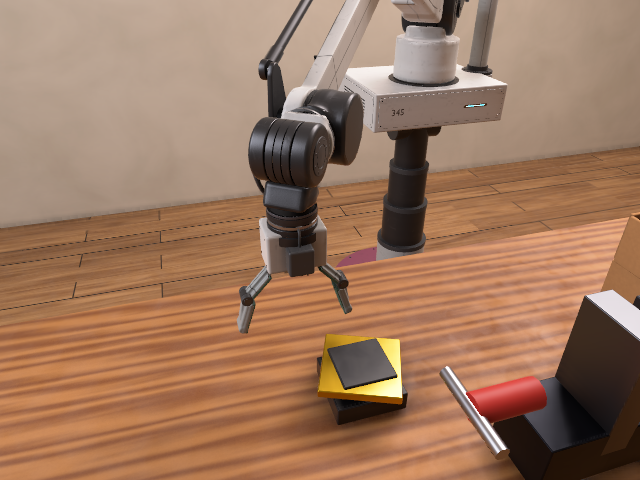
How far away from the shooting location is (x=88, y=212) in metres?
2.654

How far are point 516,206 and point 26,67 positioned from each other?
263.5 cm

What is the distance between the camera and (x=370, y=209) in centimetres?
275.1

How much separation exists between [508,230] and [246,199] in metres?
1.484

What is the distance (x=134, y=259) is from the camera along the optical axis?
7.584 ft

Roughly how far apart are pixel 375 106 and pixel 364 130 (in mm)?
1719

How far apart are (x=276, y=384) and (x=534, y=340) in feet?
1.378

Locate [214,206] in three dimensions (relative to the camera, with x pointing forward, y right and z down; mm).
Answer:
(2780, -611, -194)

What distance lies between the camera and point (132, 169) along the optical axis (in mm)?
2604

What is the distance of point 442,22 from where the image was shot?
46.97 inches

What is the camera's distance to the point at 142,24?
2.273m

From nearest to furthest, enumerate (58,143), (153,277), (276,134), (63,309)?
(276,134)
(63,309)
(153,277)
(58,143)

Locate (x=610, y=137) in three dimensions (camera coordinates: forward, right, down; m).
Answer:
(3.486, 2.111, -0.745)

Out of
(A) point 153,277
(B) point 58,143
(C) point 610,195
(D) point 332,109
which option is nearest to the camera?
(D) point 332,109

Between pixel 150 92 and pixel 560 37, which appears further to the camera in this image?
pixel 560 37

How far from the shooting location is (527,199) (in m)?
2.862

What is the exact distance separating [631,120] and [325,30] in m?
2.419

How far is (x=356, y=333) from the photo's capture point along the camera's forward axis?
0.789 metres

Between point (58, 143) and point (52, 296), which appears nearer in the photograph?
point (52, 296)

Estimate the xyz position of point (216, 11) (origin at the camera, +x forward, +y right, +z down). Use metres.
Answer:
(2.335, -0.504, -1.112)

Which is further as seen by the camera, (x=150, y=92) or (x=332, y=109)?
(x=150, y=92)

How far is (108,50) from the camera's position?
2287 mm

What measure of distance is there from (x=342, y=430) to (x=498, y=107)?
101.8 centimetres
